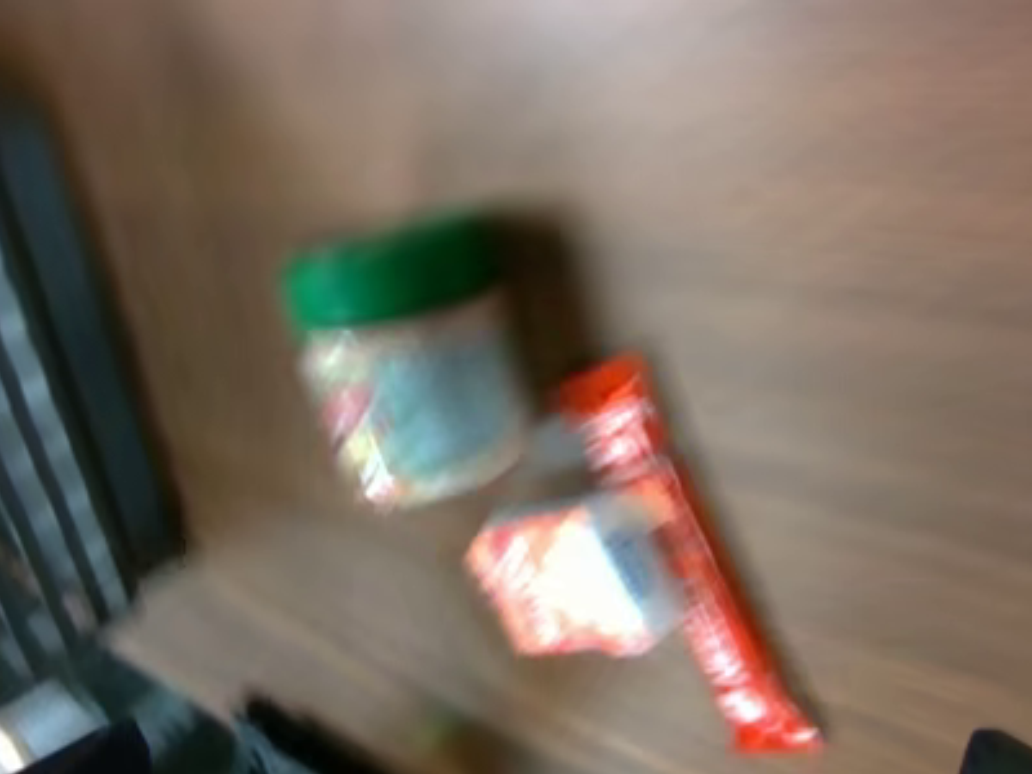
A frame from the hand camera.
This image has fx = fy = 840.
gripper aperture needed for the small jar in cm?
6.5
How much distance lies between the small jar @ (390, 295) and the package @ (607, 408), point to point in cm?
7.9
